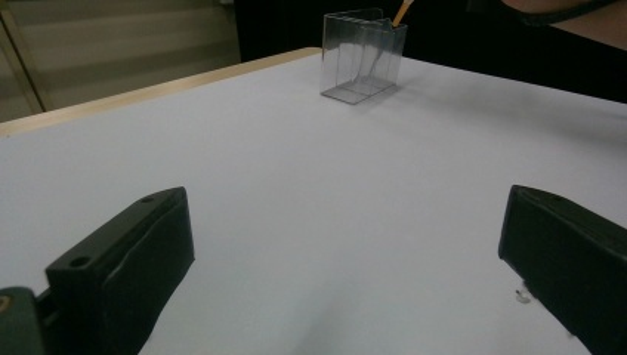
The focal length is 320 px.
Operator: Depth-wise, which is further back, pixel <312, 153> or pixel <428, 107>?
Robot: pixel <428, 107>
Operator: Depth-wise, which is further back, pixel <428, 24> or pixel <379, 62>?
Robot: pixel <428, 24>
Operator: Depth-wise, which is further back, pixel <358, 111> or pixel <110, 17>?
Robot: pixel <110, 17>
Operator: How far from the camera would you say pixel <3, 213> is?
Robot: 22.1 cm
